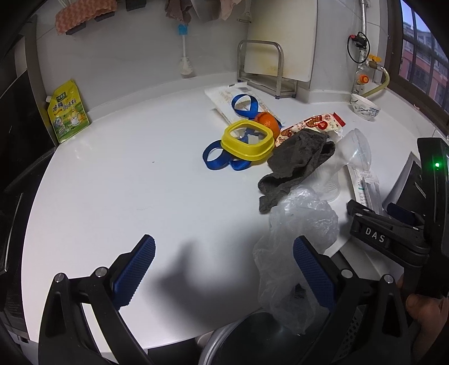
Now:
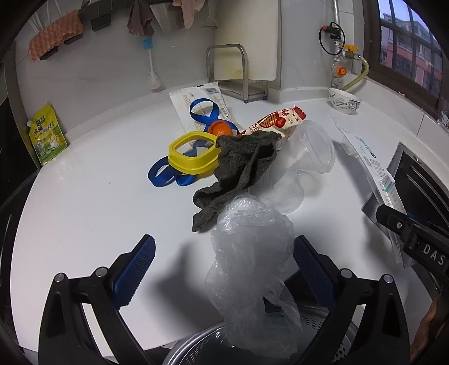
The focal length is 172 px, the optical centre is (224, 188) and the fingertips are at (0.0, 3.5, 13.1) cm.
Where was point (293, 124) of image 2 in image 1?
[334, 128]
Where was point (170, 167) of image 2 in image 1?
[225, 151]
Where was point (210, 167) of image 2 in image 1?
[264, 156]
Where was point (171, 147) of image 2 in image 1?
[227, 132]
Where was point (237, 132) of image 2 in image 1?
[281, 125]
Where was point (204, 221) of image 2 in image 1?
[273, 202]
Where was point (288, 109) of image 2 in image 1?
[330, 115]
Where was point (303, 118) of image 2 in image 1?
[342, 124]
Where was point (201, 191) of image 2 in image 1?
[270, 176]
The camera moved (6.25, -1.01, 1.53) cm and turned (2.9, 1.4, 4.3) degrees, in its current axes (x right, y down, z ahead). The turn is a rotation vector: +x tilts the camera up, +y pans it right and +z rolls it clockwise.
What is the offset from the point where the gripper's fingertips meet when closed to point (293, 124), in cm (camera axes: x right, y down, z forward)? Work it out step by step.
Same point in image 1: (334, 128)
Lens distortion: too large to triangulate
Estimated depth ≈ 19.6 cm
Right of the camera ≈ 8.8 cm
Down from the camera ≈ -8.2 cm
Offset = (right, down, depth) - fingertips = (8.8, -8.2, 19.6) - (0.0, 3.5, 13.1) = (8.8, -11.7, 6.5) cm
Between the fingers? no
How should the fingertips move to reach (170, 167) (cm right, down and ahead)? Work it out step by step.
Same point in image 1: (225, 151)
Lens distortion: small
With the camera's turn undone = (225, 151) rotated by (-2.9, -1.4, -4.3) degrees = (218, 160)
Disparity in x = 218 - 170 = 48 px
Pixels from centre = 218 - 224 = -6 px
Depth = (focal length · move right - pixels from centre · move ahead) / disparity = (172 · 6.25 - (-6) · 1.53) / 48 = (1075 - (-9.18)) / 48 = 1084.18 / 48 = 22.6 cm
Right of the camera ≈ -7.4 cm
Down from the camera ≈ -2.9 cm
Offset = (right, down, depth) - fingertips = (-7.4, -2.9, 22.6) - (0.0, 3.5, 13.1) = (-7.4, -6.4, 9.5) cm
Between the fingers? no
